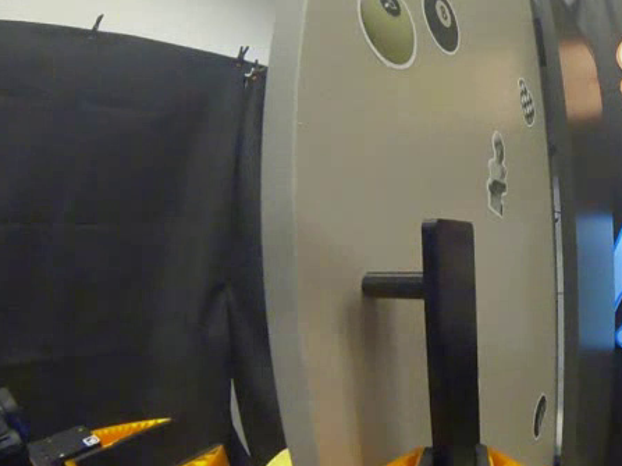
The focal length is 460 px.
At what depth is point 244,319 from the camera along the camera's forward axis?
1.14 metres

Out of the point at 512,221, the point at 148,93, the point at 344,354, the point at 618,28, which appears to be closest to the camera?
the point at 344,354

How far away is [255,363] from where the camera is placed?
1089mm

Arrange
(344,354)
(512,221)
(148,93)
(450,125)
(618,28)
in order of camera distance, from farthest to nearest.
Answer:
(148,93) → (618,28) → (512,221) → (450,125) → (344,354)

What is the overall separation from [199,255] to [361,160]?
1.13 meters

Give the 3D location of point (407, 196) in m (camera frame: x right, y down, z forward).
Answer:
(0.034, -0.015, 0.156)

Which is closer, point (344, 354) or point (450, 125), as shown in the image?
point (344, 354)

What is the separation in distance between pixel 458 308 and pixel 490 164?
5.93 inches

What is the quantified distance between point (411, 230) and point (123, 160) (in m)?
1.09

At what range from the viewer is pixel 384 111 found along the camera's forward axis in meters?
0.15

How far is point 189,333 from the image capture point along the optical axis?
1171 mm

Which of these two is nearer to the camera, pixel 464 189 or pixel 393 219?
pixel 393 219

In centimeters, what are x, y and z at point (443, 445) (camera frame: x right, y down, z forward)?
(3.4, 6.8, 10.8)

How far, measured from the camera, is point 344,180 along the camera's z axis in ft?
0.43

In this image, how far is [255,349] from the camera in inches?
43.21

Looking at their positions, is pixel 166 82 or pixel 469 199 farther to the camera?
pixel 166 82

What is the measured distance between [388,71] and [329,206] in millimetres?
70

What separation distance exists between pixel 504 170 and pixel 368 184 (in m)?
0.16

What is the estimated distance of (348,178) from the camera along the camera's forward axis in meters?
0.13

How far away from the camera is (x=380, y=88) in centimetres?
14.9

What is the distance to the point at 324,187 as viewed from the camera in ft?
0.40

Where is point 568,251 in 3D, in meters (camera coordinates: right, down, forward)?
(0.226, 0.016, 0.346)

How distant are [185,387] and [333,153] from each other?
3.868 feet
